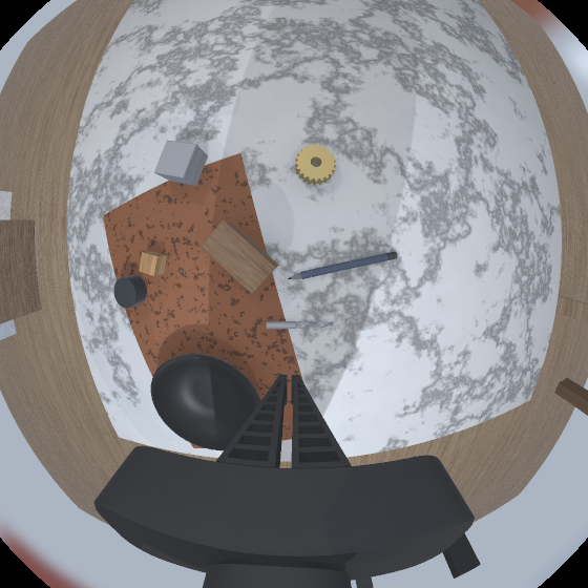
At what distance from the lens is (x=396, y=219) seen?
28.3cm

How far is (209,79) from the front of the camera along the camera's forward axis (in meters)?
0.237

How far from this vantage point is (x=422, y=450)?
1.313m

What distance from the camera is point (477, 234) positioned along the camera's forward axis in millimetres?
286

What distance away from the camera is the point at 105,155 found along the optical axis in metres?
0.254

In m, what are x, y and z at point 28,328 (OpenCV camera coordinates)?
(-2.311, 0.298, 1.113)

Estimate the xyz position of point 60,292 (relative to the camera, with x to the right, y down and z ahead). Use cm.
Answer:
(-159.4, -1.1, 106.2)

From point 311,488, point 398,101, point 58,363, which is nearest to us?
point 311,488

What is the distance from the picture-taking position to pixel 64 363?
116.5 centimetres

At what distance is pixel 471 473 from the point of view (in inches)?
57.20

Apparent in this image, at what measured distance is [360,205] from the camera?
280mm

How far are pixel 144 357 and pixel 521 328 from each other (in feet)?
2.282

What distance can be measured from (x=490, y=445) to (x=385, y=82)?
2.736 metres

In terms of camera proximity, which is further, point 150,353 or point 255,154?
point 150,353

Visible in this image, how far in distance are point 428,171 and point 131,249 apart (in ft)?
1.448

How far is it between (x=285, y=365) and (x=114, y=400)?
1.156 feet
